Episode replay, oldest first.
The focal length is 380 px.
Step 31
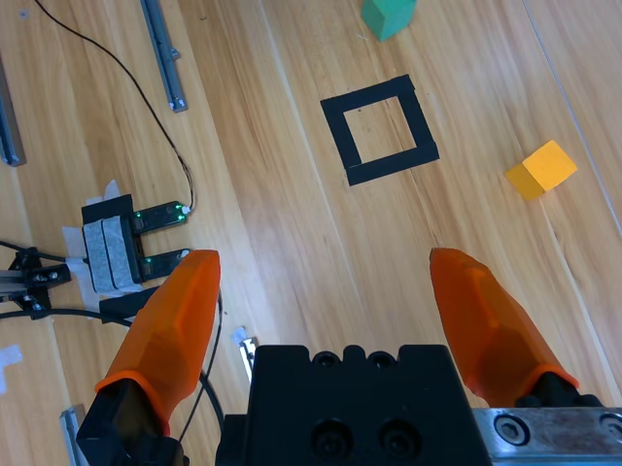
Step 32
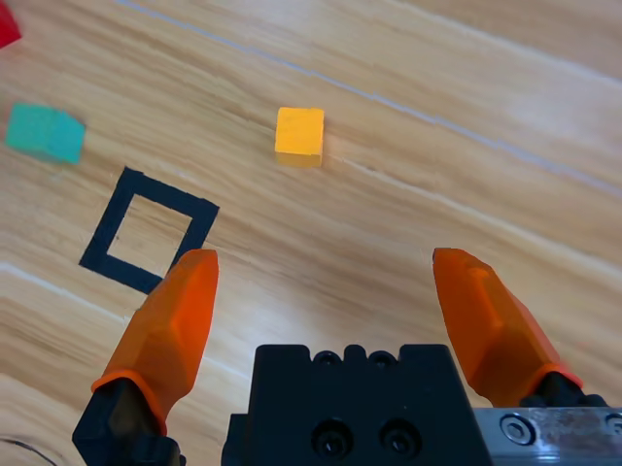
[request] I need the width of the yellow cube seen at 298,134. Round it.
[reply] 4cm
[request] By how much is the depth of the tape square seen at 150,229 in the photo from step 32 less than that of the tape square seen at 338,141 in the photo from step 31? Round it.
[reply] 6cm
